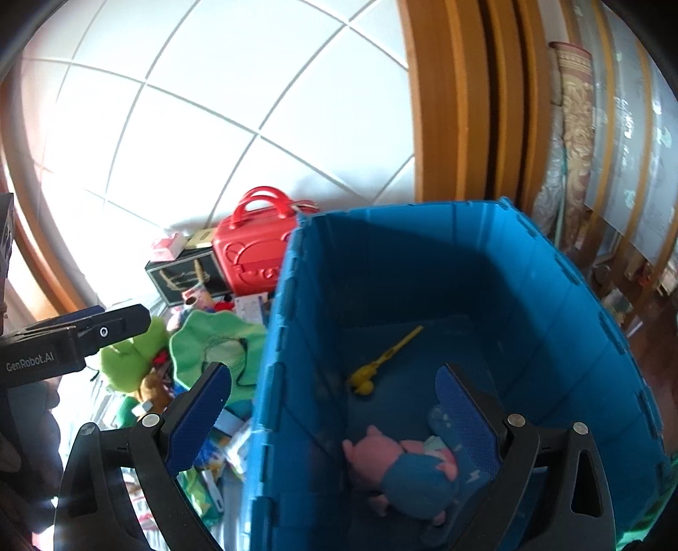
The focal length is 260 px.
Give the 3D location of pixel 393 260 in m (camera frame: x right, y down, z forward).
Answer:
(0.113, -0.053, 0.491)

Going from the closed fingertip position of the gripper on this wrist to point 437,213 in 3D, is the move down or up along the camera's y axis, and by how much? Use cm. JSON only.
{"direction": "up", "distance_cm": 17.1}

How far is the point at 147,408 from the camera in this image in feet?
1.219

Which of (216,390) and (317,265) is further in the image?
(317,265)

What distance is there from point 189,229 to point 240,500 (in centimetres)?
77.1

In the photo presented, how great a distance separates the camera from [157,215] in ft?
2.249

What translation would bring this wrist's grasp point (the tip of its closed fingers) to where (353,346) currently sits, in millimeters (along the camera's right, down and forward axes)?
(39, 91, 437)

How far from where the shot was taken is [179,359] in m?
0.410

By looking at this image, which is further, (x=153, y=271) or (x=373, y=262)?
(x=153, y=271)

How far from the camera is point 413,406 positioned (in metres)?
0.442

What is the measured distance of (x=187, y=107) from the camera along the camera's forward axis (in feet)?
1.649

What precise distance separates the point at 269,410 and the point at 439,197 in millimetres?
717

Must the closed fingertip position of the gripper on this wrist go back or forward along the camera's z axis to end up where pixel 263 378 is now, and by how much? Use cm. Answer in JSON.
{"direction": "forward", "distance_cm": 8.1}

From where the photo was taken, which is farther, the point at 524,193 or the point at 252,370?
the point at 524,193

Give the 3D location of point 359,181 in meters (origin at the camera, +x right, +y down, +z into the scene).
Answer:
(0.075, -0.323, 0.743)

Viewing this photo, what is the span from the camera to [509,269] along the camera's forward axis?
396 millimetres

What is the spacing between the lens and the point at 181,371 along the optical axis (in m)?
0.399

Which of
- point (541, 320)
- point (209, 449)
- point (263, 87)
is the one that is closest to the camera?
point (541, 320)

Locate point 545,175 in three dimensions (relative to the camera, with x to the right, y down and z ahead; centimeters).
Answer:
(72.4, -38.8, 61.6)

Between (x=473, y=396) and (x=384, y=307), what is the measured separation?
0.485m

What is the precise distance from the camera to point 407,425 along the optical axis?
16.43 inches

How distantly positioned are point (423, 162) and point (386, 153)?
0.430ft

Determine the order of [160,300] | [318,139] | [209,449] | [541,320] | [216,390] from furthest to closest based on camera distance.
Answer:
[160,300], [318,139], [209,449], [541,320], [216,390]

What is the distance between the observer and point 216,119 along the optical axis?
0.550m

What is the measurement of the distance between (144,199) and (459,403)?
92.0 centimetres

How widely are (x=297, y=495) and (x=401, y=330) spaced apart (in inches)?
17.83

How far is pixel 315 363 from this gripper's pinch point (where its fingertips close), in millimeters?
197
